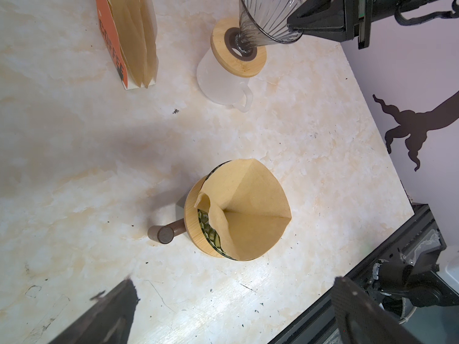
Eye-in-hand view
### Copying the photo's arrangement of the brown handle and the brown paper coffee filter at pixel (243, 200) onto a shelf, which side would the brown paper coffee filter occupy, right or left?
right

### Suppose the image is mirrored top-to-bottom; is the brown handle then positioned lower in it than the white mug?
no

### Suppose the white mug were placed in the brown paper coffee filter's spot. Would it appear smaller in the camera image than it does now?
no

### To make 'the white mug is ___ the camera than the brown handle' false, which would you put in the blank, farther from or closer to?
closer to

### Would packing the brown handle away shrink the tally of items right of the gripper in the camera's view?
no

